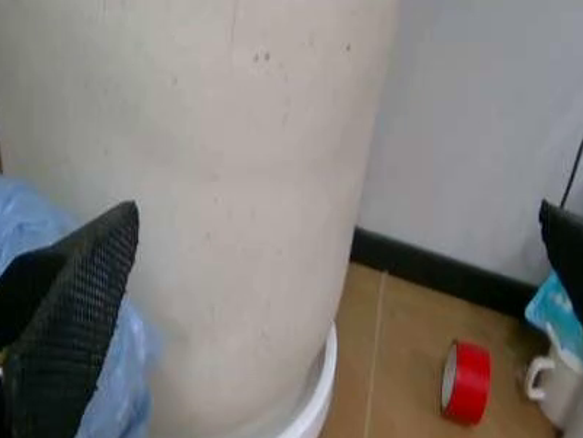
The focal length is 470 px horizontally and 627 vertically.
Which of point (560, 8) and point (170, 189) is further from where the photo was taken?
point (560, 8)

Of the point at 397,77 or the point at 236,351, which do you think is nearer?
the point at 236,351

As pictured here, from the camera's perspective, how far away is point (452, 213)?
89.7 centimetres

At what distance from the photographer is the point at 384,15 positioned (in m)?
0.402

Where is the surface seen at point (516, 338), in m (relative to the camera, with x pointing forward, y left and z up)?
(0.889, -0.425, -0.169)

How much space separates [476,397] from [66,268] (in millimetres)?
711

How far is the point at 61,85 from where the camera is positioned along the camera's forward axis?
351 mm

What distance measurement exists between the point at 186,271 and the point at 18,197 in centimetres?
15.9

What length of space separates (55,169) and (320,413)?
0.392 metres

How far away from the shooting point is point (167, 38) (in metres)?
0.321

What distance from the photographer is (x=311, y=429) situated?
600mm

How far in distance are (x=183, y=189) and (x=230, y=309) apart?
10.3 centimetres

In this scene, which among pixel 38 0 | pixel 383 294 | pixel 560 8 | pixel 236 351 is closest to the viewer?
pixel 38 0

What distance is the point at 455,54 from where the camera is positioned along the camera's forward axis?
0.796 m

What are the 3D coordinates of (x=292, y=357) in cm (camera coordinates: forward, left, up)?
(50.8, -0.1, -11.1)

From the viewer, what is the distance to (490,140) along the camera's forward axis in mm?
831

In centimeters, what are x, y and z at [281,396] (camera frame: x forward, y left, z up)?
(53.0, 1.2, -14.9)

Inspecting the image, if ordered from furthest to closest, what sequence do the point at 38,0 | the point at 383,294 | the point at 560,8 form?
1. the point at 383,294
2. the point at 560,8
3. the point at 38,0

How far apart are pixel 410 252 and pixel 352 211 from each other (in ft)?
1.553

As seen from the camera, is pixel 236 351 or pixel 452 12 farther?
pixel 452 12

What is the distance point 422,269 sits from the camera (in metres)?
0.943

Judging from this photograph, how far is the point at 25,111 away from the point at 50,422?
36.6cm

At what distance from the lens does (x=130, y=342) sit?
0.303 metres
